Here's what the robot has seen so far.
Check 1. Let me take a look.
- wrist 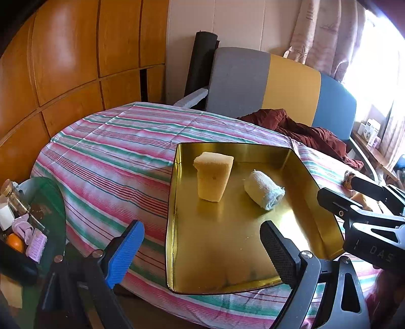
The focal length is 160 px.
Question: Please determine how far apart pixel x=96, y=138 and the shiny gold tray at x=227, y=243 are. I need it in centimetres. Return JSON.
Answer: {"answer_cm": 49.8}

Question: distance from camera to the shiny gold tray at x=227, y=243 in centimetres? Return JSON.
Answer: {"answer_cm": 21.9}

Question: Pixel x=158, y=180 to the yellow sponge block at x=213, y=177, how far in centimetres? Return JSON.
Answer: {"answer_cm": 12.6}

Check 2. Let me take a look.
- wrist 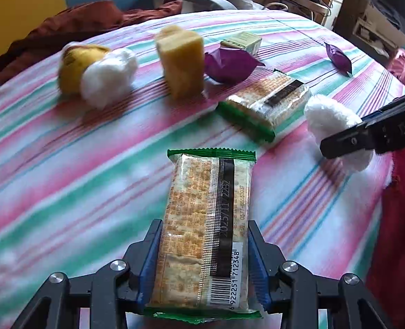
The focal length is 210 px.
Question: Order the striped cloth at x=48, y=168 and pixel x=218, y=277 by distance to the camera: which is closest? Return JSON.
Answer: {"answer": "pixel x=218, y=277"}

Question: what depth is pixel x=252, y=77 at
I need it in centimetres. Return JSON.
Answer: {"answer_cm": 24.0}

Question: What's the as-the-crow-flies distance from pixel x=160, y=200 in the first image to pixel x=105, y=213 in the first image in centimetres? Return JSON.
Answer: {"answer_cm": 10.8}

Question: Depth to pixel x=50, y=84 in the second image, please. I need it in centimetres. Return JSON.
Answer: {"answer_cm": 21.1}

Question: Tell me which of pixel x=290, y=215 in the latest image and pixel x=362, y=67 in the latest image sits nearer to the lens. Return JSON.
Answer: {"answer": "pixel x=290, y=215 in the latest image"}

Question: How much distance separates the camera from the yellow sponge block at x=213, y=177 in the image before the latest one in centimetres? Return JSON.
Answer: {"answer_cm": 24.3}

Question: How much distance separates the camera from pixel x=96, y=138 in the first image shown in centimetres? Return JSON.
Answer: {"answer_cm": 42.2}

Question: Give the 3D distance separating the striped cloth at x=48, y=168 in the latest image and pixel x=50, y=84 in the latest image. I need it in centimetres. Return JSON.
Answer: {"answer_cm": 14.6}

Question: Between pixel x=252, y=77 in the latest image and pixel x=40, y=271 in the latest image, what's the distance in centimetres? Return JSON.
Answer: {"answer_cm": 28.3}

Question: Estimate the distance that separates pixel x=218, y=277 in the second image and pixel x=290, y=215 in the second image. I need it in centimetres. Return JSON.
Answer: {"answer_cm": 7.7}

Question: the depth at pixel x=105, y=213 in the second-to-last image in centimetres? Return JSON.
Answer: {"answer_cm": 23.8}

